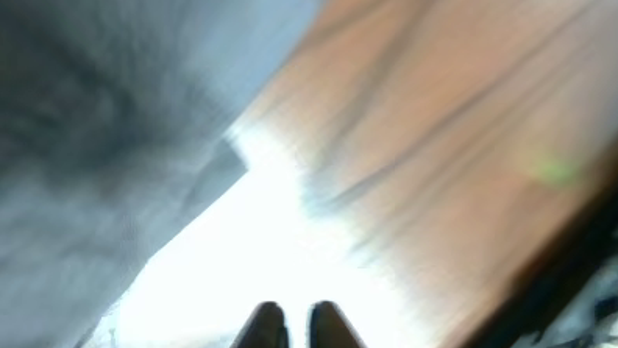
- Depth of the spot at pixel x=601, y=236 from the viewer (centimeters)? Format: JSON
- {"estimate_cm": 31.2}
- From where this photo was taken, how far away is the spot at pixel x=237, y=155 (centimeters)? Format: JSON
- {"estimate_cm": 17.4}
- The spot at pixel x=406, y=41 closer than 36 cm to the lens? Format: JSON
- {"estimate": true}
